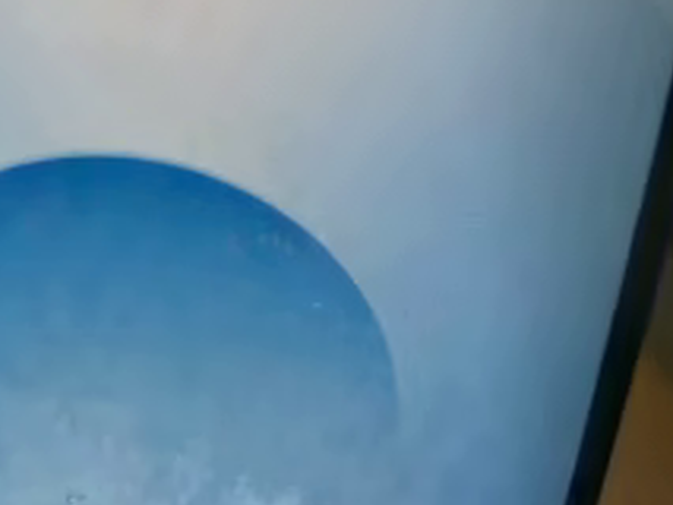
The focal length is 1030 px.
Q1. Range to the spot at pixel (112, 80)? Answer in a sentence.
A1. Its depth is about 64 mm.

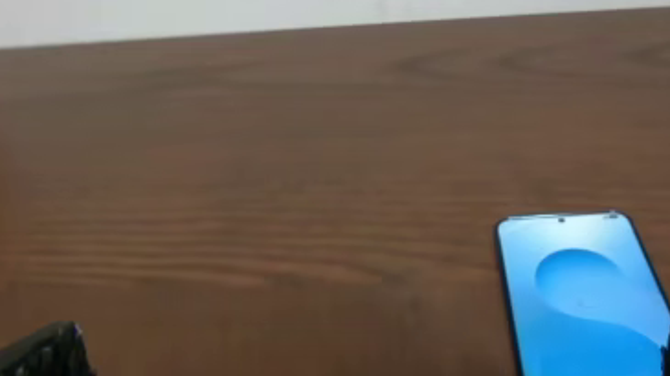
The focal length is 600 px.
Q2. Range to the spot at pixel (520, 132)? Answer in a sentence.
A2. Its depth is about 407 mm.

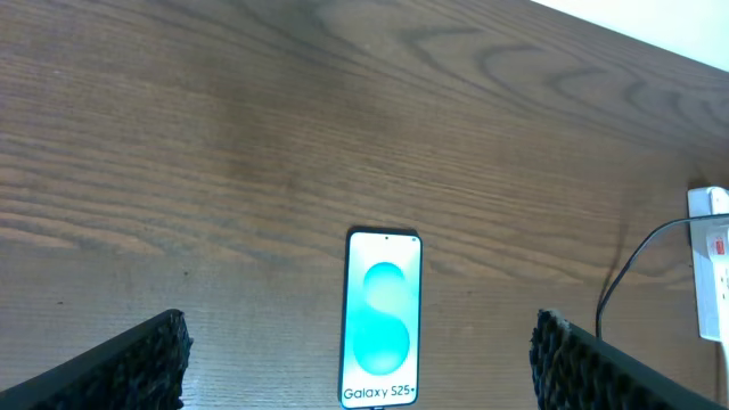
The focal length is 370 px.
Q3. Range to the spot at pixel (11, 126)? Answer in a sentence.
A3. Its depth is about 274 mm.

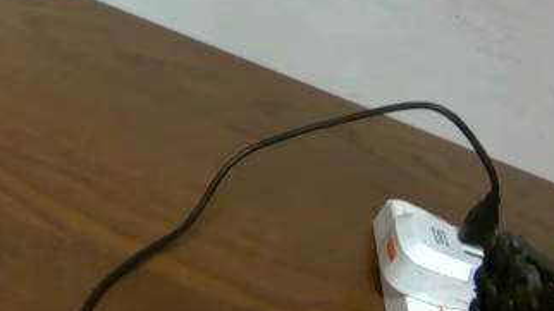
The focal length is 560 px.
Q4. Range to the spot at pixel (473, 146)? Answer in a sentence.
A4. Its depth is about 656 mm.

